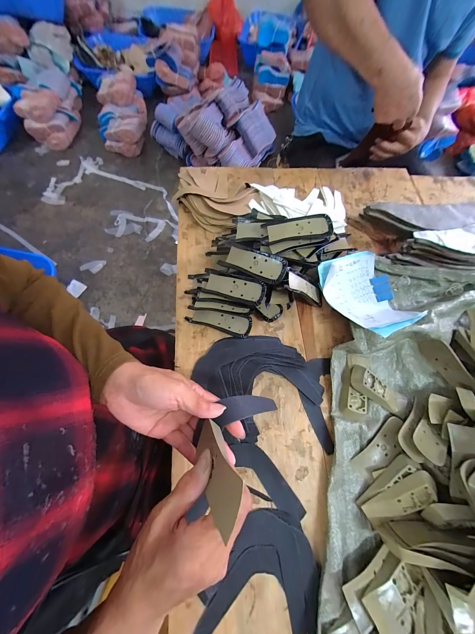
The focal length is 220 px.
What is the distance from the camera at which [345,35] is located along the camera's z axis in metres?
0.52

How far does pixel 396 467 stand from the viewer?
0.32m

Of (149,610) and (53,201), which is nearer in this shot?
(149,610)

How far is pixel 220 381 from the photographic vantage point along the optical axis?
361 millimetres

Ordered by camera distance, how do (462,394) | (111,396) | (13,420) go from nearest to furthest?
(13,420) < (111,396) < (462,394)

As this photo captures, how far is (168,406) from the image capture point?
227 millimetres

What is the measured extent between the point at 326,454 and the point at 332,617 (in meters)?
0.17

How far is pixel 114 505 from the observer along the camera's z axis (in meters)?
0.29

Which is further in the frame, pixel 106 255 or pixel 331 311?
pixel 106 255

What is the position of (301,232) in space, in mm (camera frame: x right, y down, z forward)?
(109, -143, 365)

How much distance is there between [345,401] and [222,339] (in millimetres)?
235

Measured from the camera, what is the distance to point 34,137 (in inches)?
55.78

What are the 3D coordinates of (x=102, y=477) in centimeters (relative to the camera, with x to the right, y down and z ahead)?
(-16.3, 19.3, 25.9)

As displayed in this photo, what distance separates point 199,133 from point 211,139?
7.6 centimetres

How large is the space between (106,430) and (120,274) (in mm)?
1144

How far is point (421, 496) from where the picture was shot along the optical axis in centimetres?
30.1

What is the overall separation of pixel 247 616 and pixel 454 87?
2722 mm

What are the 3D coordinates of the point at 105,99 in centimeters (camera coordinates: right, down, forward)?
(-87.3, -144.0, 142.6)

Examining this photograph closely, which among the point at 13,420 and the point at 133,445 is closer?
the point at 13,420

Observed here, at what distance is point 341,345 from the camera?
370 millimetres

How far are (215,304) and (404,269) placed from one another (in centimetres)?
39.1

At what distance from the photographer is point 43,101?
1.35 metres

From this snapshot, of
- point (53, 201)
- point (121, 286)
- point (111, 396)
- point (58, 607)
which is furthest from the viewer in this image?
point (53, 201)
